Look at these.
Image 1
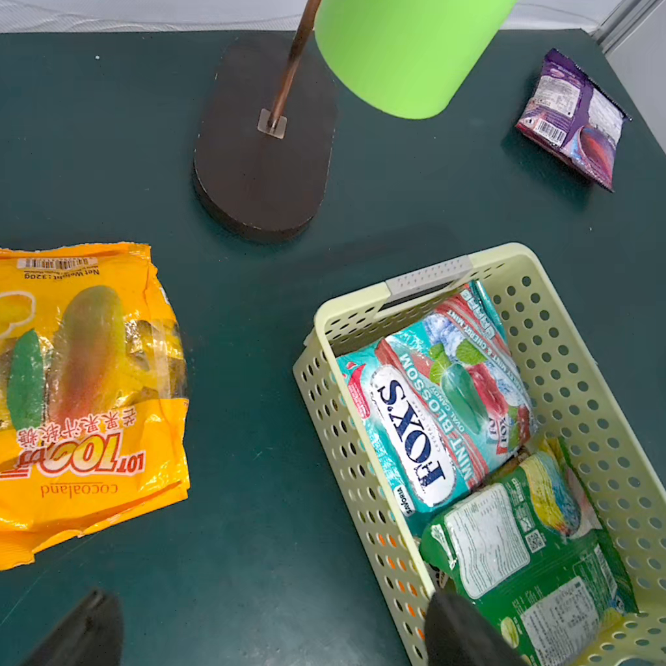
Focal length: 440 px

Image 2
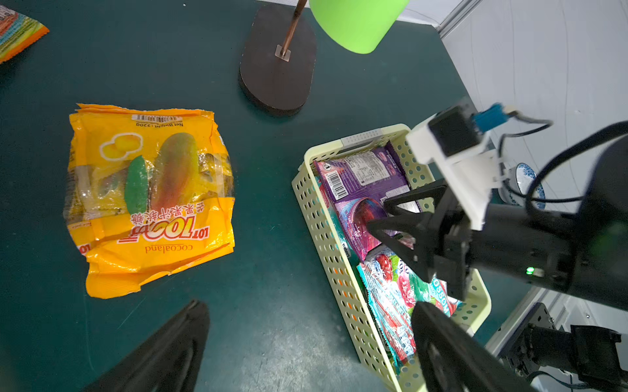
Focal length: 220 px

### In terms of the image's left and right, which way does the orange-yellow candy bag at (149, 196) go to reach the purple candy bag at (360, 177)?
Right.

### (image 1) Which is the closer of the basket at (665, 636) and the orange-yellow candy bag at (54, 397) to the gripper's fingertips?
The orange-yellow candy bag.

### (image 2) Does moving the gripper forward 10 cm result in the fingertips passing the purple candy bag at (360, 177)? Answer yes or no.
No.

